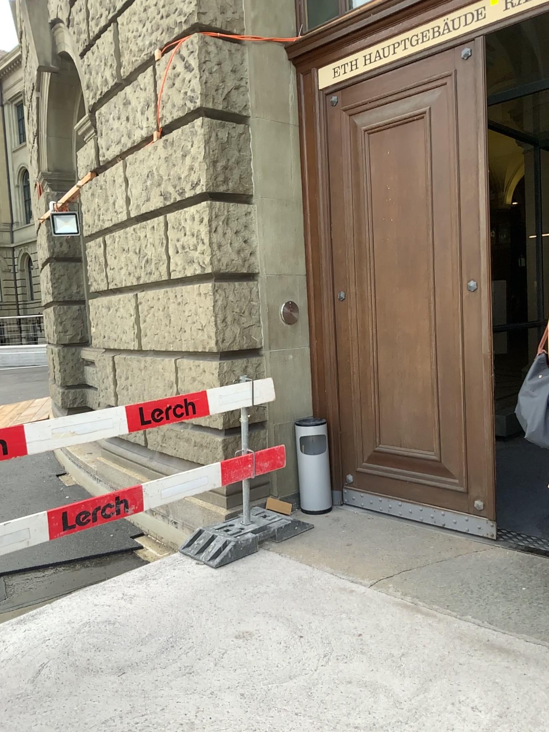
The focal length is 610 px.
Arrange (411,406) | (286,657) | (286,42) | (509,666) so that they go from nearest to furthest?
(509,666) < (286,657) < (411,406) < (286,42)

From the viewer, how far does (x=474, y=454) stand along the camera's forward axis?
3.49 metres

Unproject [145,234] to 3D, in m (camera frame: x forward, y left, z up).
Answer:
(4.62, 0.98, 0.98)

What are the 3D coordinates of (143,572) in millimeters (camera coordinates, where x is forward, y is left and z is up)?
(3393, 737, -1155)

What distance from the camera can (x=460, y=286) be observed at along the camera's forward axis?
352cm

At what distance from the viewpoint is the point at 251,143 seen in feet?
13.4

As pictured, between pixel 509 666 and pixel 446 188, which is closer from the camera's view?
pixel 509 666

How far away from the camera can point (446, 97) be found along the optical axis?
346cm

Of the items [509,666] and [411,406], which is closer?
[509,666]

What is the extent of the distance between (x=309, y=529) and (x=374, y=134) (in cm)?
252

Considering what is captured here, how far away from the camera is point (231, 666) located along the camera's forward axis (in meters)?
2.49

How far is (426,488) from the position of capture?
150 inches

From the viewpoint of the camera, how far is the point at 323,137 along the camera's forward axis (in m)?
4.09

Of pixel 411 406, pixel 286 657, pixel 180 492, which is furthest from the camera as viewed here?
pixel 411 406

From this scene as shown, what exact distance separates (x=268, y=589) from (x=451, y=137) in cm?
266

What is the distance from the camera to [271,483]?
13.9 feet

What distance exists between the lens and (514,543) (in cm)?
350

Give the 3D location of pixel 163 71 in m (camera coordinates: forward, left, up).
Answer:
(4.13, 0.76, 1.98)

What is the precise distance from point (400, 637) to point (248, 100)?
3.32 m

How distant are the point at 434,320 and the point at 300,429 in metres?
1.16

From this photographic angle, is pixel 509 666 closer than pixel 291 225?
Yes

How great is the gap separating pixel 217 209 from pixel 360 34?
1.38m

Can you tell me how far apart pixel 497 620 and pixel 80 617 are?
195 cm
